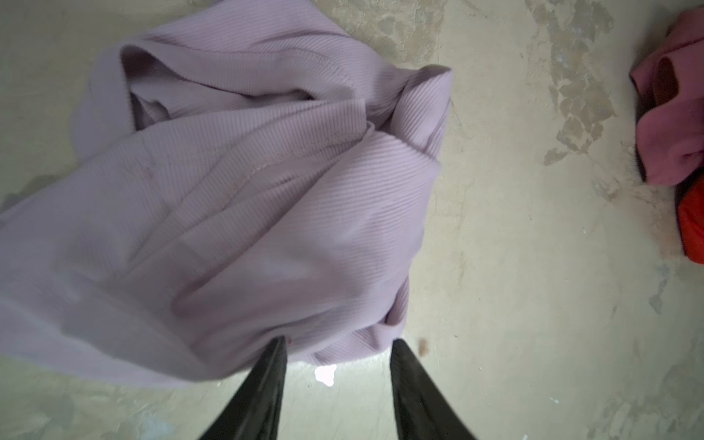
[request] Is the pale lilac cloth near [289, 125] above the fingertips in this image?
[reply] Yes
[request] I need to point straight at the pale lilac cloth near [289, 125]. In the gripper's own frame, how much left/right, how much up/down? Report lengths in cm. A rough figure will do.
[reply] Left by 2 cm, up by 7 cm
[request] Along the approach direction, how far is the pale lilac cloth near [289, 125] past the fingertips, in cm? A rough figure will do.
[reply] 5 cm
